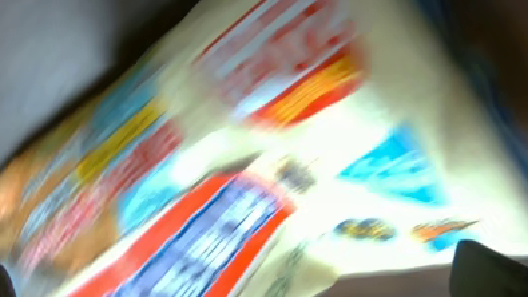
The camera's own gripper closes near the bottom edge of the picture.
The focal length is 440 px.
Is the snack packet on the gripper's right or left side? right
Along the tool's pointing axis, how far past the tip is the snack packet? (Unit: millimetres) approximately 45 mm
